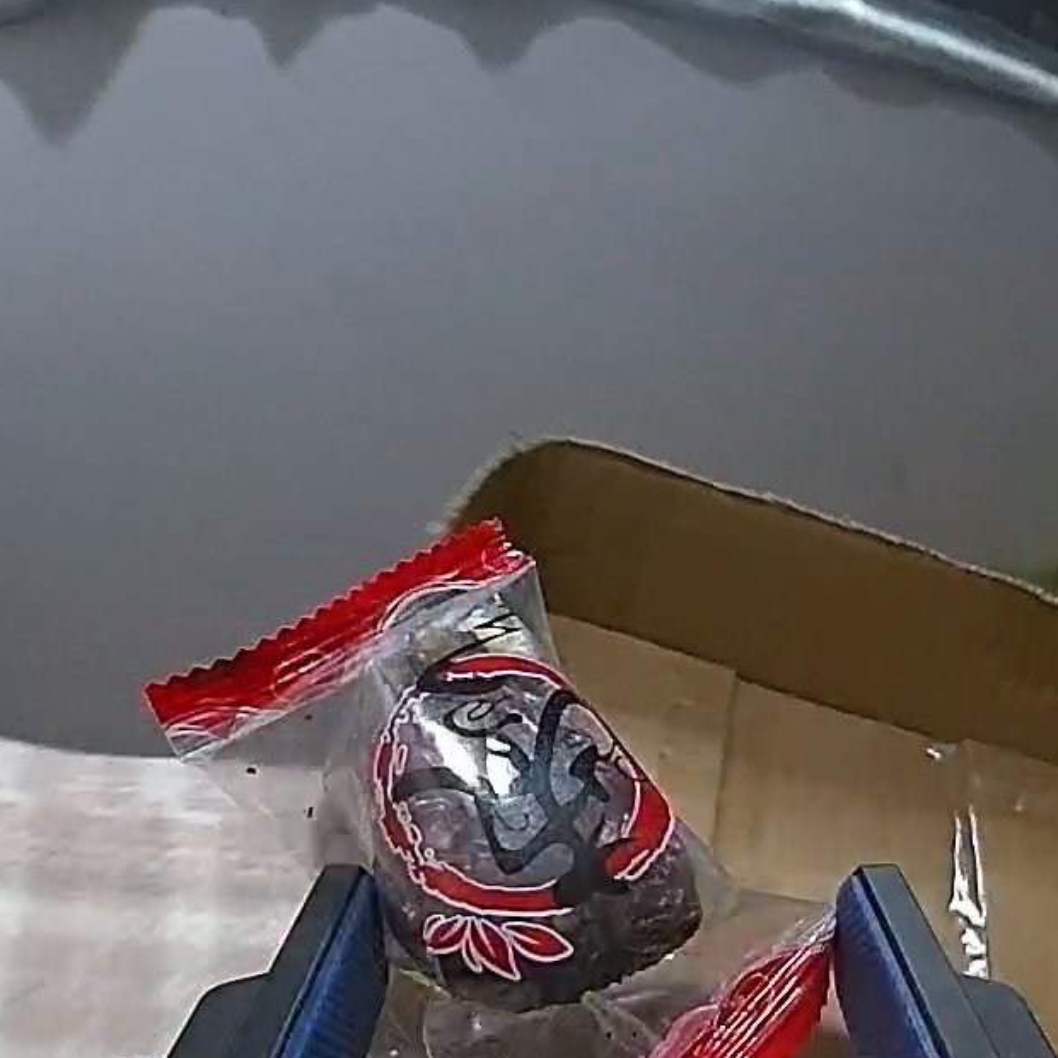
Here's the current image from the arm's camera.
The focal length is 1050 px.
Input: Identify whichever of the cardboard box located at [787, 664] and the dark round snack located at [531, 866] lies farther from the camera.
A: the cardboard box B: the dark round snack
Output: A
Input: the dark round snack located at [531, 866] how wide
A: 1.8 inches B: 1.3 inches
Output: B
